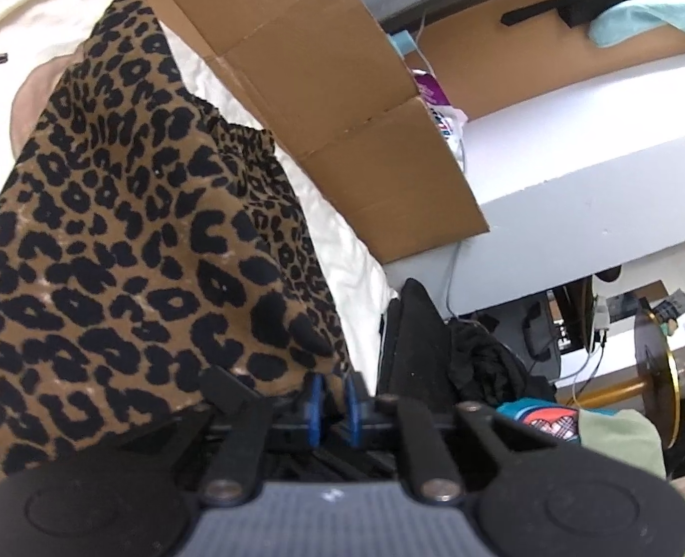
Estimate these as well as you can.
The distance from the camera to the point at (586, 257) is 57 centimetres.
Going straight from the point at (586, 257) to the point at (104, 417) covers 72 centimetres.
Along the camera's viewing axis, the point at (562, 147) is 51 centimetres out.
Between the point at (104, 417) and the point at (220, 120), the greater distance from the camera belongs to the point at (220, 120).
